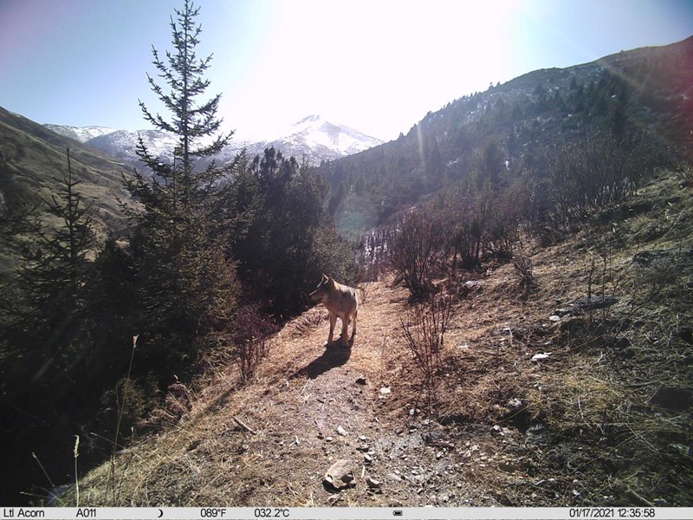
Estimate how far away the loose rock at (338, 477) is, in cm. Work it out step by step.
Edge pixels: (322, 480), (355, 480)
Real span ≈ 30.2 cm
Span in pixels = 355 − 322 = 33 px
Focal length ≈ 280 px
Depth = focal length × real span ÷ span in pixels = 280 × 30.2 ÷ 33 = 256.2 cm
